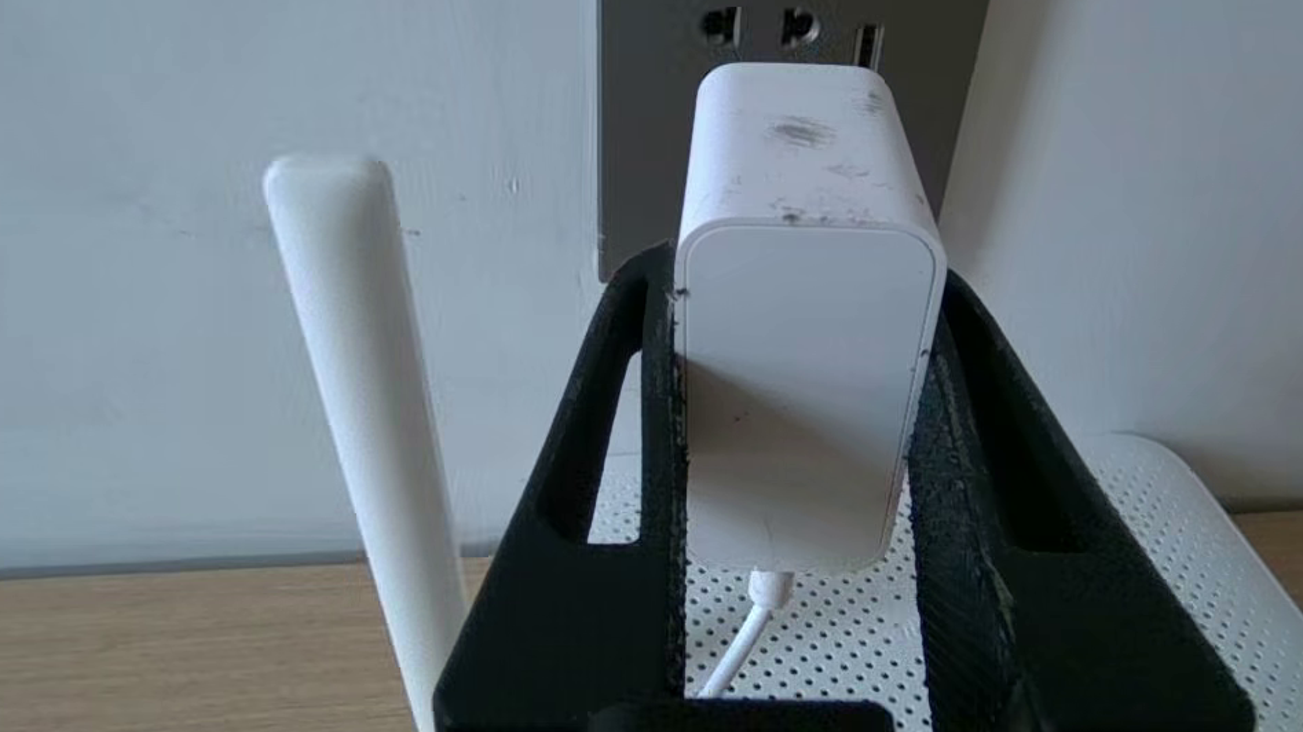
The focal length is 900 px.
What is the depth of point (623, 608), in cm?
7.3
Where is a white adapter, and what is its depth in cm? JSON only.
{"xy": [809, 271], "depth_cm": 9.3}
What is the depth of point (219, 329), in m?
0.23
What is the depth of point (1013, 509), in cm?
8.8
